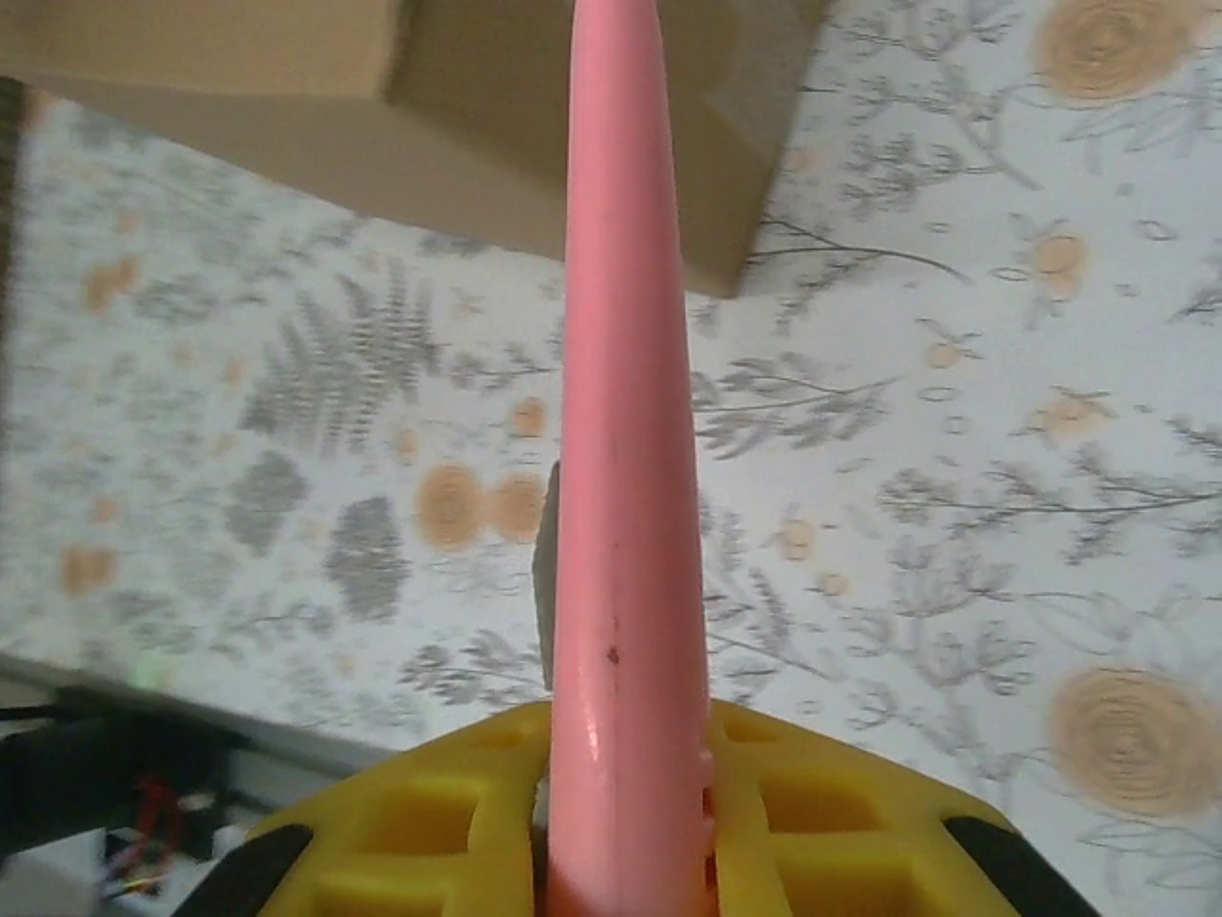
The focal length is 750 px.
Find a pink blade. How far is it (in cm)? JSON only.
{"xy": [631, 707], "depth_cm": 6.8}
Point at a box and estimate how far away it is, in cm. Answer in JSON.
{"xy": [417, 113], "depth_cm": 15.6}
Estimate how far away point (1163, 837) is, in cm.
19.7
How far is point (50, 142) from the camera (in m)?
0.602
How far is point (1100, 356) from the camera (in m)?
0.213
